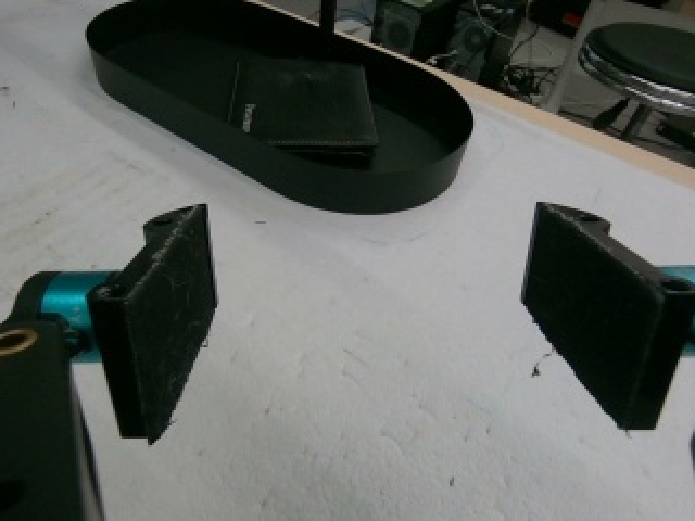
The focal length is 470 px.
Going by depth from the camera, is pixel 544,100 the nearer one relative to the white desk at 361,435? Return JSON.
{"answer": false}
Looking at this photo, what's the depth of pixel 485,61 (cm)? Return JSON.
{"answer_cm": 159.4}
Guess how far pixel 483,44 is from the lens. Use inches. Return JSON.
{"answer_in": 60.9}
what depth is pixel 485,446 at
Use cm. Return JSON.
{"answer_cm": 18.2}
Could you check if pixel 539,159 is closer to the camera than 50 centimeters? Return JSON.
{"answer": true}
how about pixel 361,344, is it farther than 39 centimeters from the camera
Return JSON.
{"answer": false}
